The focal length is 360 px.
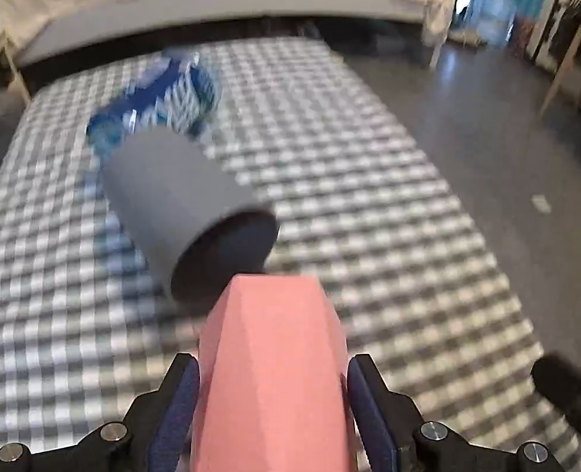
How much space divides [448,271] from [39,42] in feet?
4.861

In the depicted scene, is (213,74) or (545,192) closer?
(213,74)

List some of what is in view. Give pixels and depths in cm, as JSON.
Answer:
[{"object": "pink cup", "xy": [277, 409], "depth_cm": 9.1}]

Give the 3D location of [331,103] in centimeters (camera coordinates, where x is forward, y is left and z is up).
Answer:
(35.1, -4.3, 13.6)

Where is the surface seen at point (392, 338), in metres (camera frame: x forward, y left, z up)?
(0.203, -0.061, -0.059)

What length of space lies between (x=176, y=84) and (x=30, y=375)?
0.227 m

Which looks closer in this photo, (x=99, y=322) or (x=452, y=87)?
(x=99, y=322)

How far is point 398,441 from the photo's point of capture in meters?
0.072

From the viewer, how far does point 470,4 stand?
2.299 m

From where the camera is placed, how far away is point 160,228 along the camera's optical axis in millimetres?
162

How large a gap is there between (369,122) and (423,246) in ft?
0.481

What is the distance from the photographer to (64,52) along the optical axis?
1.148 meters

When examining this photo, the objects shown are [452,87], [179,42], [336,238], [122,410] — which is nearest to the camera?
[122,410]

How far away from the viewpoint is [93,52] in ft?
4.040

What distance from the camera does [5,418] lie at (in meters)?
0.146

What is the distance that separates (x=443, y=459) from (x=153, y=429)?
2.69 inches

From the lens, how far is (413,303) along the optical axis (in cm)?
21.7

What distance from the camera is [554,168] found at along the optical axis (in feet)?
3.977
